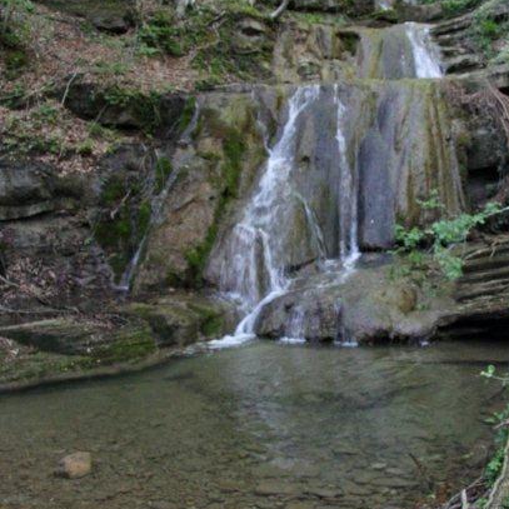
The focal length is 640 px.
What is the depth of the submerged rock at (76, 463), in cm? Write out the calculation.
Edge pixels: (58, 465), (92, 465)
True span ≈ 26.0 cm
Span in the image = 92 - 58 = 34 px
Depth = focal length * true span / span in the image = 640 * 26.0 / 34 = 489.4 cm
